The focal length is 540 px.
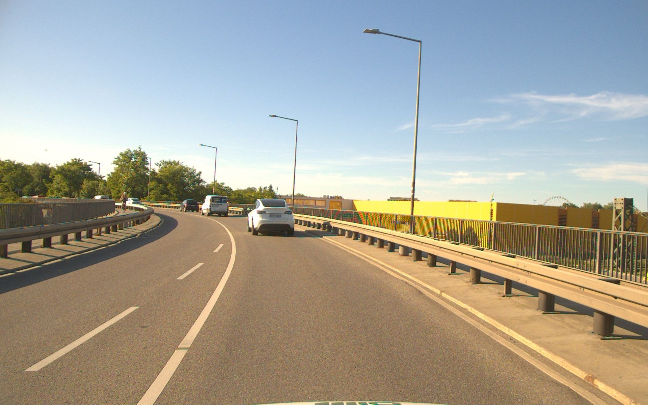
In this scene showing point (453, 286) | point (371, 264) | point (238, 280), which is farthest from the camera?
point (371, 264)

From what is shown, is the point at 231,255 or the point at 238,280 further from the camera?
the point at 231,255

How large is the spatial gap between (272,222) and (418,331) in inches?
696

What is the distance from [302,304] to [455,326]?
2338 mm

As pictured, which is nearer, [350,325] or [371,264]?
[350,325]

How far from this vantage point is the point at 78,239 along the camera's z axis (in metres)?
18.2

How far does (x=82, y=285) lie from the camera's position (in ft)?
32.0

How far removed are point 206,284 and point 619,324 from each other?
6691mm

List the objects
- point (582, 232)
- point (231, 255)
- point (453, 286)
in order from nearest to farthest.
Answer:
point (453, 286) → point (582, 232) → point (231, 255)

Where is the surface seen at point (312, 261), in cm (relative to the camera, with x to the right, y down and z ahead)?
(-43, 152, 1406)

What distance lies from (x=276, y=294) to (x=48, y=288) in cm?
396

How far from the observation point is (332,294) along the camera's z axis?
8950 millimetres

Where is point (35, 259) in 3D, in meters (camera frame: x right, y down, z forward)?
(-7.08, 1.39, 13.15)

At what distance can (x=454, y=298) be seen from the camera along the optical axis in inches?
339

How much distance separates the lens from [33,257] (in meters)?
13.4

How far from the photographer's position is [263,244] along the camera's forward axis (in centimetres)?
1934

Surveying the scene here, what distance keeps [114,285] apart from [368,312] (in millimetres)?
4855

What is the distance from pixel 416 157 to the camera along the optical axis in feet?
79.7

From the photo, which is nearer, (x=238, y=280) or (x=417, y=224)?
(x=238, y=280)

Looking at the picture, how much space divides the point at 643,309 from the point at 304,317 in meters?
3.90

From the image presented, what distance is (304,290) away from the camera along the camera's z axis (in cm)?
941

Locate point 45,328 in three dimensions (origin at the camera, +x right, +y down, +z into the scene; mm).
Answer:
(-3364, 1454, 6453)

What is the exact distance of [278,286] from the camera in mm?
9881
